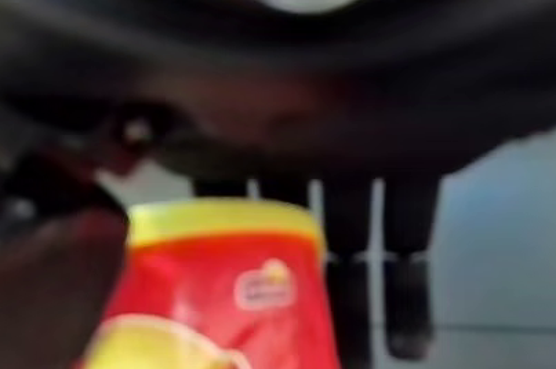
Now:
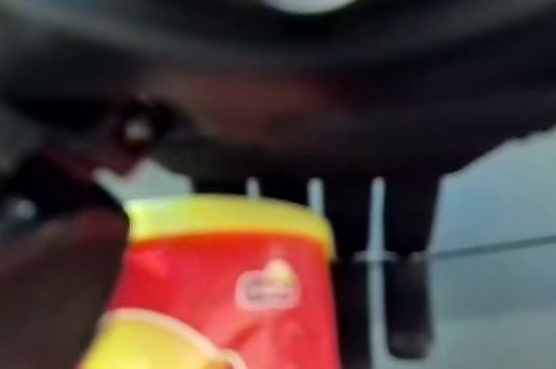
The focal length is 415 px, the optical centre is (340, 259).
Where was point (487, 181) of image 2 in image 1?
[498, 276]
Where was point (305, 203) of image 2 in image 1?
on the gripper
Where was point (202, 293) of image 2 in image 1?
moved
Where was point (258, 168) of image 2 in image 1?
on the gripper
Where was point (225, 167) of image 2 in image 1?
on the gripper
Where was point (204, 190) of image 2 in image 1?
on the gripper
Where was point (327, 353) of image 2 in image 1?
on the gripper
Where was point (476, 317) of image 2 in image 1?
out of view
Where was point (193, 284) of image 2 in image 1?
moved
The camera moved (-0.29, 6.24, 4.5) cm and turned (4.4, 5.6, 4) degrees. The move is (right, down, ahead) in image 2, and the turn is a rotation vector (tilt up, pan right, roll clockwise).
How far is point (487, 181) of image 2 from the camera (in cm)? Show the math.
Same point in image 1: (498, 276)
Lens distortion: small
With the camera's turn undone = (498, 276) rotated by (-4.4, -5.6, -4) degrees = (456, 298)
Shift in y = 298 - 181 = 117 px
Pixels from centre = 298 - 259 = 39 px
Depth = (focal length * move down - pixels from centre * move ahead) / shift = (415 * 6.24 - 39 * 4.5) / 117 = (2589.6 - 175.5) / 117 = 2414.1 / 117 = 20.6 cm
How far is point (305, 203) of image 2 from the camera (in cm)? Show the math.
Same point in image 1: it moves with the camera, so can't triangulate
Depth by eye ~ 10.6 cm
